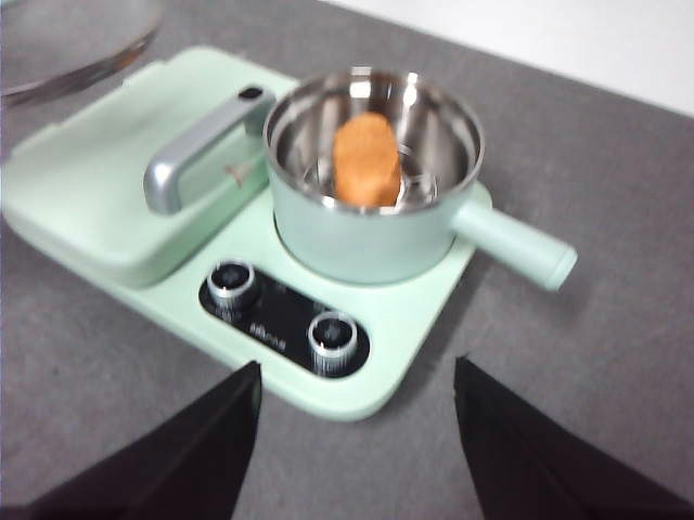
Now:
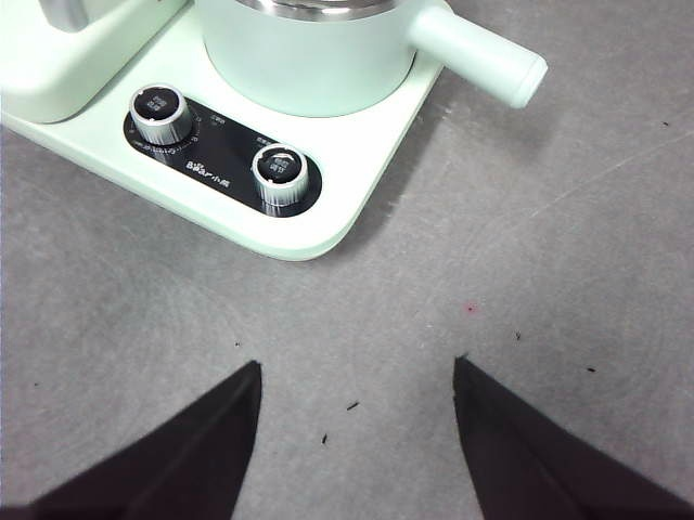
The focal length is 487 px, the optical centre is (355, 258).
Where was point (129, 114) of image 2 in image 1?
[205, 281]
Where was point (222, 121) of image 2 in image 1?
[284, 291]
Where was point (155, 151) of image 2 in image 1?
[224, 314]
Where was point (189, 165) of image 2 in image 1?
[252, 327]
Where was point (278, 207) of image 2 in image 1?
[328, 371]
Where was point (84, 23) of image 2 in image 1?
[177, 209]
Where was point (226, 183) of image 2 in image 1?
[282, 344]
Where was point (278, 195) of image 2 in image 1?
[329, 360]
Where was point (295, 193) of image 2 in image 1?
[345, 358]
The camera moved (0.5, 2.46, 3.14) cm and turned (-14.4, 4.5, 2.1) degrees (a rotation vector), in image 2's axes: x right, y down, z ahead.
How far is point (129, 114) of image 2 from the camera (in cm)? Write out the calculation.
Match in image 1: (205, 281)
Lens distortion: small
With the camera's turn undone = (205, 281) rotated by (14.4, -4.5, -2.1) degrees = (157, 163)
Parallax in y = 163 - 114 = 49 px
Pixels from centre = 163 - 258 = -95 px
Depth = (focal length * move down - pixels from centre * move ahead) / parallax = (487 * 2.46 - (-95) * 3.14) / 49 = (1198.02 - (-298.3)) / 49 = 1496.32 / 49 = 30.5 cm
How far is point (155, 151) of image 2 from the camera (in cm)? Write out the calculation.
Match in image 1: (224, 314)
Lens distortion: small
With the camera's turn undone = (224, 314) rotated by (14.4, -4.5, -2.1) degrees = (182, 196)
Parallax in y = 196 - 151 = 45 px
Pixels from centre = 196 - 258 = -62 px
Depth = (focal length * move down - pixels from centre * move ahead) / parallax = (487 * 2.46 - (-62) * 3.14) / 45 = (1198.02 - (-194.68)) / 45 = 1392.7 / 45 = 30.9 cm
